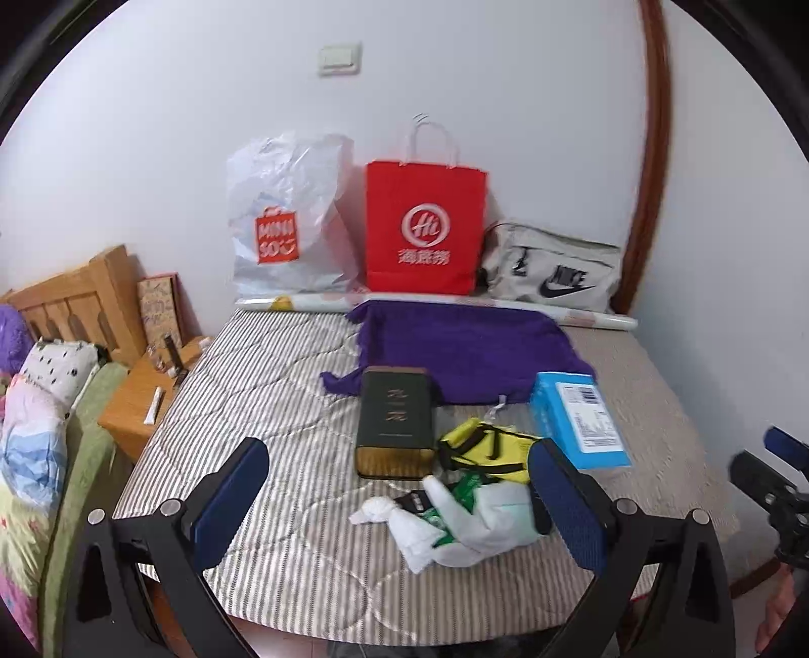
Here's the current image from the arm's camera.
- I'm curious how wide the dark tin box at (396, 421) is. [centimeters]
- 7.7 cm
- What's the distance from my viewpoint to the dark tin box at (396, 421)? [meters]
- 0.309 m
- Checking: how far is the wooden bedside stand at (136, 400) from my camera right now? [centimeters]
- 56.5 cm
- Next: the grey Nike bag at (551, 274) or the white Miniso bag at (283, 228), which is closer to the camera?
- the white Miniso bag
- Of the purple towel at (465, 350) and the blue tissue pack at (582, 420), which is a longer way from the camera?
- the purple towel
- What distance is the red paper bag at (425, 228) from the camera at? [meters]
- 0.560 m
